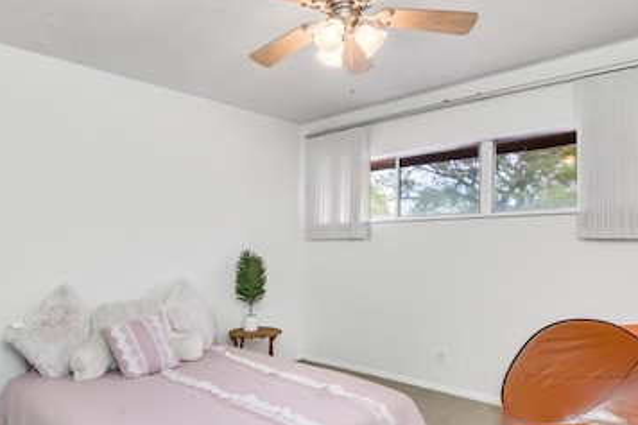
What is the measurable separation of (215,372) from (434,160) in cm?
255

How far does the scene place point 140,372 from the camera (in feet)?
9.09

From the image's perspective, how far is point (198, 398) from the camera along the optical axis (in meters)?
2.36

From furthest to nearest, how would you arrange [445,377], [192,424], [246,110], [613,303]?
[246,110] → [445,377] → [613,303] → [192,424]

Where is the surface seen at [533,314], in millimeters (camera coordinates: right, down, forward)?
(1549, 761, 3393)

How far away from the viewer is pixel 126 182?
3558 millimetres

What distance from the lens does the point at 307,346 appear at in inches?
189

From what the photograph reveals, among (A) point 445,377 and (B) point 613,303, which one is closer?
(B) point 613,303

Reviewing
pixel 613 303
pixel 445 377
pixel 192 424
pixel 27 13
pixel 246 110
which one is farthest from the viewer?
pixel 246 110

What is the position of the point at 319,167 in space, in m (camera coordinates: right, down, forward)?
(-0.01, -0.43, 4.78)

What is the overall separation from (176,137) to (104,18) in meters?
1.31

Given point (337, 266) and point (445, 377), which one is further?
point (337, 266)

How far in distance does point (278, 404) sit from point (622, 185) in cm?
256

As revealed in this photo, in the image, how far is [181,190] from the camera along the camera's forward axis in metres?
3.93

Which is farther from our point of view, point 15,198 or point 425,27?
point 15,198

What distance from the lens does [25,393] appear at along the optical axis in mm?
2440

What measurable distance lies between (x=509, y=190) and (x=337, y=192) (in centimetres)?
160

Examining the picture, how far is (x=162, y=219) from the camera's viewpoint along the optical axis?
3779 millimetres

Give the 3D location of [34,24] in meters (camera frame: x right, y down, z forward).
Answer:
(-1.68, -1.09, 2.74)

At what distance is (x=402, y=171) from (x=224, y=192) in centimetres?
165

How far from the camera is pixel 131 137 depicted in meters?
3.61

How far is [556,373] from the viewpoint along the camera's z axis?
300cm

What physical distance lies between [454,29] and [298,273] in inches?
126
